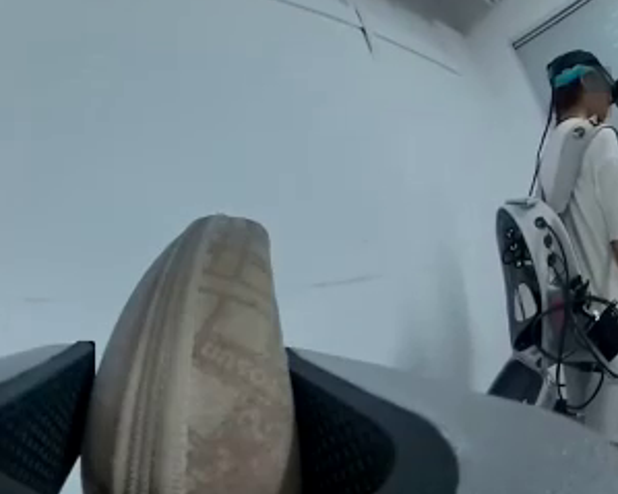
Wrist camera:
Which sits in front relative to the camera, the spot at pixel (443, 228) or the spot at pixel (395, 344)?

The spot at pixel (395, 344).

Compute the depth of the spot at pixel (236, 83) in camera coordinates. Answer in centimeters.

Roughly 84.0 centimeters.

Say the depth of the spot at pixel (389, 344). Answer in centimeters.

Roughly 106.6 centimeters.

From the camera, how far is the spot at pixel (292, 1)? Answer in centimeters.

Roughly 104.8 centimeters.

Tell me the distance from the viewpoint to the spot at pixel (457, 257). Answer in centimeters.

Roughly 137.3 centimeters.

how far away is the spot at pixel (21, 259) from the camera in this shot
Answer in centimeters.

Roughly 46.4 centimeters.

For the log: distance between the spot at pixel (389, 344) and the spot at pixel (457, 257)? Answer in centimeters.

Roughly 53.6 centimeters.

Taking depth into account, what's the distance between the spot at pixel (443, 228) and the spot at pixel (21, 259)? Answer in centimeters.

Roughly 142.7 centimeters.

